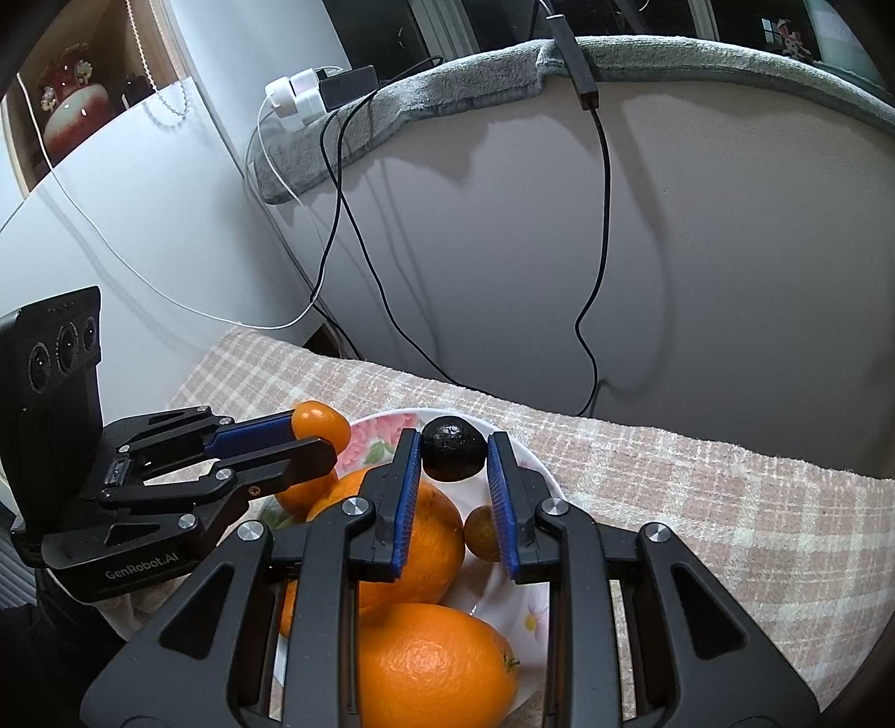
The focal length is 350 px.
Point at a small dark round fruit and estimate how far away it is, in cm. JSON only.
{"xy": [455, 451], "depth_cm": 11.2}
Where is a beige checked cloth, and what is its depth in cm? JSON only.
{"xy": [616, 471], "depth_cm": 15.9}
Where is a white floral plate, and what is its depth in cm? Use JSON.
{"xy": [483, 592], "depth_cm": 13.1}
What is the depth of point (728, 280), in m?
0.204
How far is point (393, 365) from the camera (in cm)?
62.3
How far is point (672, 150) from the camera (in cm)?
16.4
